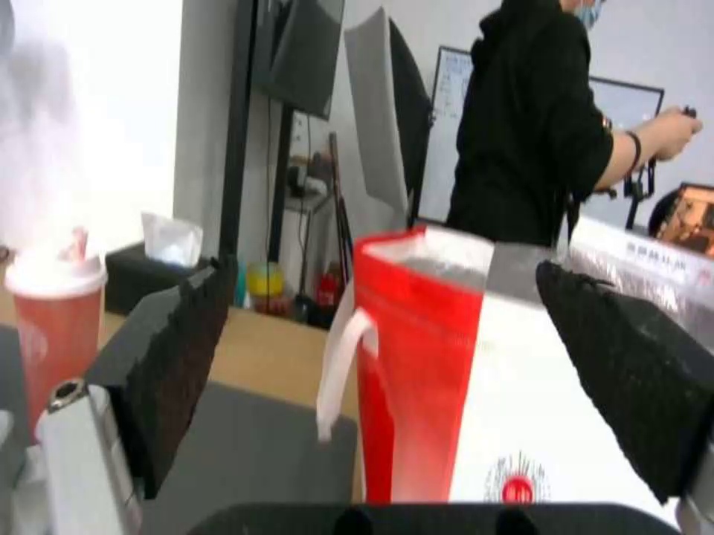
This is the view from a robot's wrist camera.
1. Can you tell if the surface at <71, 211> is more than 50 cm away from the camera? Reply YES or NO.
YES
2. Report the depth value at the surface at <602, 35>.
252.2 cm
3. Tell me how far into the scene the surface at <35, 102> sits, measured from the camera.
84.2 cm
